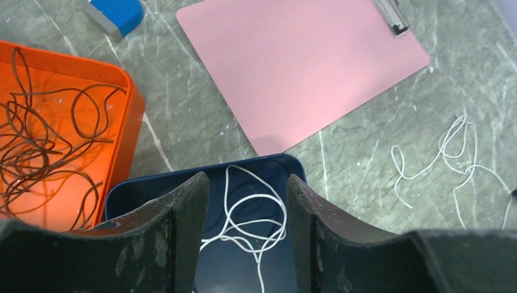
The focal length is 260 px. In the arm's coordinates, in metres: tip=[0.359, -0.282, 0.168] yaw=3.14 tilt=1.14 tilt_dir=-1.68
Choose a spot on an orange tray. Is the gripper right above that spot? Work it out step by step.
Orange tray: at (46, 207)
Where the gripper would land: (221, 195)
Error right in the picture ≈ -0.173 m
Error up in the picture ≈ -0.016 m
Picture right, in the arm's axes = (cos(yaw), sin(yaw)) = (cos(3.14), sin(3.14)) = (-1.000, 0.002)
Picture up, in the arm's axes = (-sin(yaw), cos(yaw)) = (-0.002, -1.000)
Move = error right × picture right + error up × picture up = -0.173 × (-1.000, 0.002) + (-0.016) × (-0.002, -1.000) = (0.173, 0.016) m
New position = tip + move = (0.359, -0.282) + (0.173, 0.016) = (0.532, -0.266) m
Distance to move = √(0.173² + 0.016²) = 0.174 m
Lined up (within 0.02 m)? 0.174 ≥ 0.02, so no
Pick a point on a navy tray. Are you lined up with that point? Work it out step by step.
Navy tray: at (227, 274)
Where the gripper would land: (221, 195)
Error right in the picture ≈ 0.009 m
Error up in the picture ≈ -0.084 m
Picture right, in the arm's axes = (cos(yaw), sin(yaw)) = (cos(3.14), sin(3.14)) = (-1.000, 0.002)
Picture up, in the arm's axes = (-sin(yaw), cos(yaw)) = (-0.002, -1.000)
Move = error right × picture right + error up × picture up = 0.009 × (-1.000, 0.002) + (-0.084) × (-0.002, -1.000) = (-0.009, 0.084) m
New position = tip + move = (0.359, -0.282) + (-0.009, 0.084) = (0.350, -0.198) m
Distance to move = √((-0.009)² + 0.084²) = 0.084 m
Lined up (within 0.02 m)? 0.084 ≥ 0.02, so no
